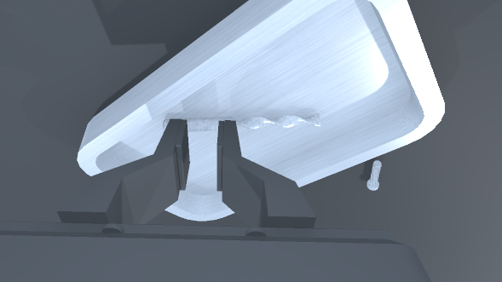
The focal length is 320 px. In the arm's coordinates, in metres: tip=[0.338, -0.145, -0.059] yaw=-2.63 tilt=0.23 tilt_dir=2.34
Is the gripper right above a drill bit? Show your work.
Drill bit: at (248, 122)
Going straight down, the gripper lands at: (203, 131)
Error right in the image ≈ 0.018 m
Error up in the image ≈ 0.004 m
Image right, in the arm's axes = (cos(yaw), sin(yaw)) = (cos(-2.63), sin(-2.63)) = (-0.872, -0.490)
Image up, in the arm's axes = (-sin(yaw), cos(yaw)) = (0.490, -0.872)
Move = error right * image right + error up * image up = 0.018 * (-0.872, -0.490) + 0.004 * (0.490, -0.872) = (-0.014, -0.012) m
Goal = tip + move = (0.338, -0.145) + (-0.014, -0.012) = (0.324, -0.157) m
Length of the move = sqrt((-0.014)^2 + (-0.012)^2) = 0.018 m
Lined up (within 0.02 m)? 0.018 < 0.02, so yes
